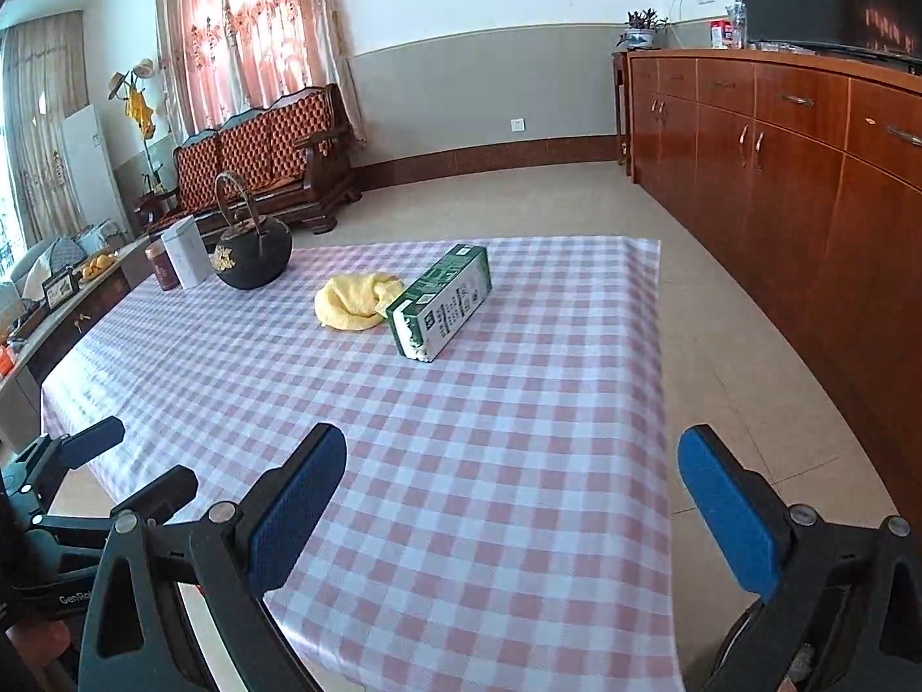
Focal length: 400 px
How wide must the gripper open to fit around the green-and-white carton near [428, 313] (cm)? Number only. 6.3
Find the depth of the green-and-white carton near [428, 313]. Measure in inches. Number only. 13.4
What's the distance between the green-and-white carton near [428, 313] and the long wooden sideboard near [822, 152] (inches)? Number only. 36.5
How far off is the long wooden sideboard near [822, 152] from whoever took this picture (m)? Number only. 0.654
